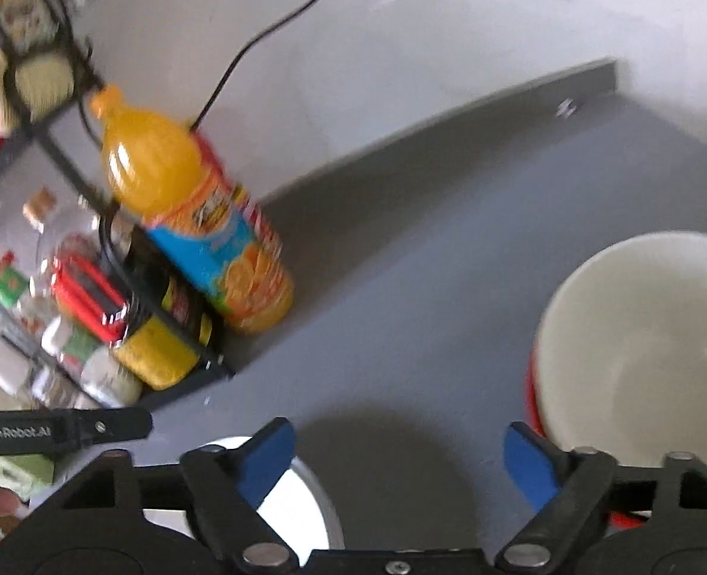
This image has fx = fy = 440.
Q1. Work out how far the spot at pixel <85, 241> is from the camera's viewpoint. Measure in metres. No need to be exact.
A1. 0.35m

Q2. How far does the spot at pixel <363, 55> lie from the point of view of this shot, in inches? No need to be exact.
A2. 18in

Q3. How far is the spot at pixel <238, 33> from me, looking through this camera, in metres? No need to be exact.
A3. 0.41m

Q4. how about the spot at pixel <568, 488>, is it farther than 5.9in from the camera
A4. no

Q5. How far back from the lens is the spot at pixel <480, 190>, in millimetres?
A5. 462mm

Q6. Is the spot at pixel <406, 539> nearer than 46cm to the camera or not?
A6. yes

